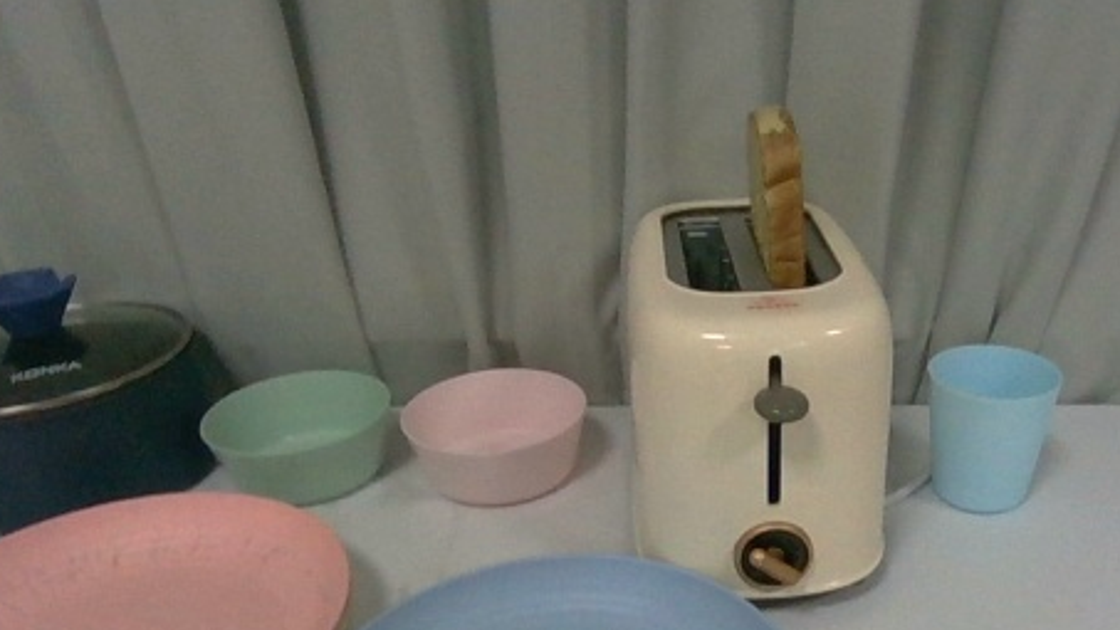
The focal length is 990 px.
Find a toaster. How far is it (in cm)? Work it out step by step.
Pixel: (760, 381)
Edge pixels: (631, 400), (888, 400)
Apparent size = 888 - 631 = 257 px
Actual size ≈ 12.4 cm
Distance = focal length · actual size / apparent size = 990 · 12.4 / 257 = 47.8 cm
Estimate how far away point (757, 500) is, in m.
0.475
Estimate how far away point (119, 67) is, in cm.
56.7
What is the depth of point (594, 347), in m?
0.683
